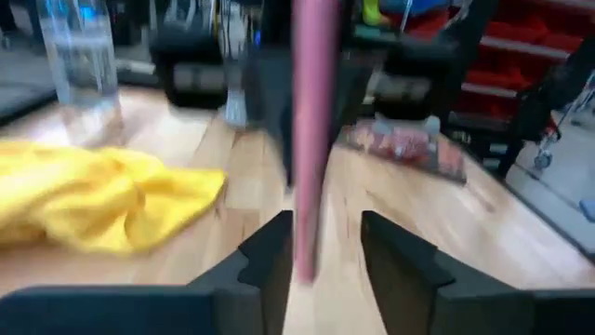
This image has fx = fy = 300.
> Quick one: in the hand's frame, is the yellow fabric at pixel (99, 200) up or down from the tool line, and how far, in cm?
Move the gripper 4.9 centimetres down.
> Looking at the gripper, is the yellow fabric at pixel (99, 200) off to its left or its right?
The yellow fabric at pixel (99, 200)? left.
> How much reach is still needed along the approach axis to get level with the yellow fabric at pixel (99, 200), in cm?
Around 12.0 centimetres forward.
